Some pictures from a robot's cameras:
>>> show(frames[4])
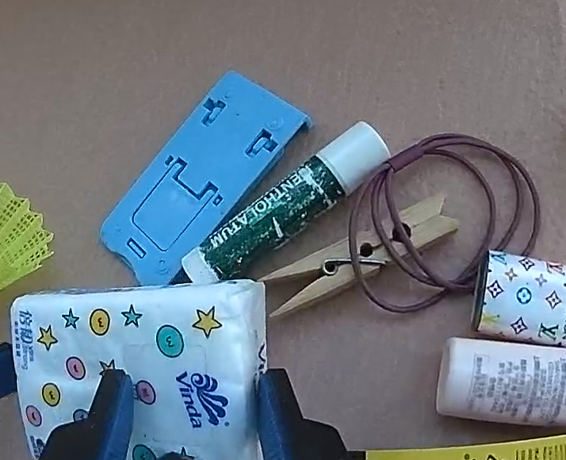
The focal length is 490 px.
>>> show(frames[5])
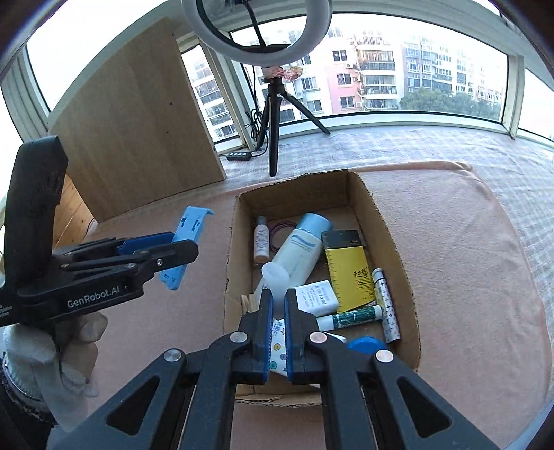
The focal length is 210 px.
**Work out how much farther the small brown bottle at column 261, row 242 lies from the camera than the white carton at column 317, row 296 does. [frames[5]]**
Approximately 6.9 centimeters.

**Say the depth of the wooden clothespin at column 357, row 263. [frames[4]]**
Looks like 13.3 centimeters.

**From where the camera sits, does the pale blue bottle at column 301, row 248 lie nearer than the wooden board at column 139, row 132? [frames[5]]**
yes

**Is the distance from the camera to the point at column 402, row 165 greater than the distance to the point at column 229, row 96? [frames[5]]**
no

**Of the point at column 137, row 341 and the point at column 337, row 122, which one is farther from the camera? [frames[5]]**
I'd go with the point at column 337, row 122.

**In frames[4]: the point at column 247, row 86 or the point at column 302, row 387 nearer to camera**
The point at column 302, row 387 is closer.

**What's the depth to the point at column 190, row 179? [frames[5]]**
Estimated at 45.4 centimeters.

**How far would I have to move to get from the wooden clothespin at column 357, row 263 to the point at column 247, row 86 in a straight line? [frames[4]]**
Best guess: 7.4 centimeters.

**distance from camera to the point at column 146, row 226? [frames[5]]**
Approximately 44.1 centimeters.

